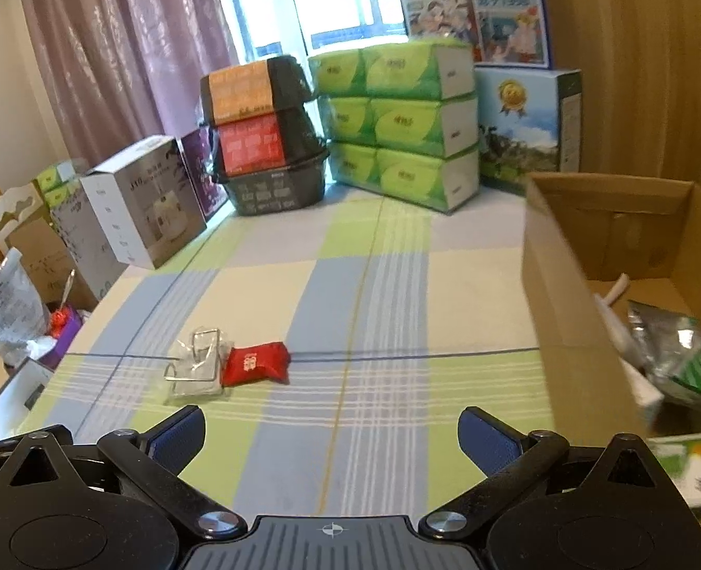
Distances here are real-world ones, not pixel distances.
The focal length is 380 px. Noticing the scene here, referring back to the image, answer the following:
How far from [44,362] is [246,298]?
0.807m

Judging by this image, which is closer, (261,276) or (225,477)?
(225,477)

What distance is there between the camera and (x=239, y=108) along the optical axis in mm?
552

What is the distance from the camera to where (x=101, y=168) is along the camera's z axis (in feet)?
1.648

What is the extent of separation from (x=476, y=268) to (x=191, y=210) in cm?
47.5

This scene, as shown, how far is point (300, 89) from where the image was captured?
22.29 inches

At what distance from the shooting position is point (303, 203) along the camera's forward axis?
25.75 inches

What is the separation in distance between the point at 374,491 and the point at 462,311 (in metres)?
0.212

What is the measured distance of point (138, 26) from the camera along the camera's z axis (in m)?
1.182

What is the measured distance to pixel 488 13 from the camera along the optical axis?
45.4 cm

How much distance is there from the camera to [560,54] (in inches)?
21.24

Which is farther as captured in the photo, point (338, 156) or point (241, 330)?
point (338, 156)

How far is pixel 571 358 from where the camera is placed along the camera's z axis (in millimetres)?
234

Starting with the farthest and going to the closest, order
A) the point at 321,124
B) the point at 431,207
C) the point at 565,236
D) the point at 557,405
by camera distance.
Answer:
1. the point at 321,124
2. the point at 431,207
3. the point at 565,236
4. the point at 557,405

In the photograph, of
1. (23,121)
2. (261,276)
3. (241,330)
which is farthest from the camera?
(23,121)

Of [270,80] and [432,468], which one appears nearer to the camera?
[432,468]

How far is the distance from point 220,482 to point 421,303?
0.270 m

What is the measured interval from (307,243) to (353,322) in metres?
0.194

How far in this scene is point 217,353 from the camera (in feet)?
1.231

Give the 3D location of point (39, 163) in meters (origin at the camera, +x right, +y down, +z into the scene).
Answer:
(-1.607, -0.681, 1.493)

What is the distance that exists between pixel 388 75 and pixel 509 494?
552mm

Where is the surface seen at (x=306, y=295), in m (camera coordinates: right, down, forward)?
(-0.053, 0.012, 0.465)

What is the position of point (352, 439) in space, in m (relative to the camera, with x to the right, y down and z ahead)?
(0.003, 0.124, 0.299)
